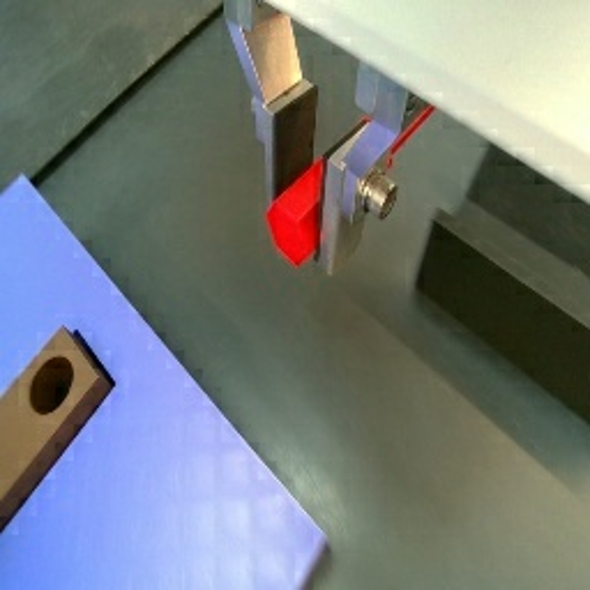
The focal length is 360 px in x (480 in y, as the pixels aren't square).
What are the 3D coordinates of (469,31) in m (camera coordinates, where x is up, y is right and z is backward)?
(0.034, 0.031, -0.061)

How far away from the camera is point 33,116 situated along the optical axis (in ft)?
0.925

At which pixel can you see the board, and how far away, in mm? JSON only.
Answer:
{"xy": [139, 487], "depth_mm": 139}

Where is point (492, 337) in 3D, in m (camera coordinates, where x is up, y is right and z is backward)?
(-0.016, 0.110, -0.194)

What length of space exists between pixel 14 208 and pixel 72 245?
1.92 inches

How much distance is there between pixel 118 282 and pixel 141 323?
3.65 inches

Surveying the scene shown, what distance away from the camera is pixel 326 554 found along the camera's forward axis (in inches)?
6.72

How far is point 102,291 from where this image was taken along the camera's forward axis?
0.579ft

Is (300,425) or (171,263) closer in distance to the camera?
(300,425)

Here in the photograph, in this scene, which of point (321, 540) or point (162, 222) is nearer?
point (321, 540)

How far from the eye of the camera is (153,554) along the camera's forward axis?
0.130 metres

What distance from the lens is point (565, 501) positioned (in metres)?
0.167

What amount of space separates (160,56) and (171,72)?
15mm

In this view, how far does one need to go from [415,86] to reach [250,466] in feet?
0.367

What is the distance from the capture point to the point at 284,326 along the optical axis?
21.8 centimetres

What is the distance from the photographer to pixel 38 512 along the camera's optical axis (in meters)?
0.140

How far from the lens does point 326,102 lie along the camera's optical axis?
11.33 inches

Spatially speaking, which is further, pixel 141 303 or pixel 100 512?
pixel 141 303
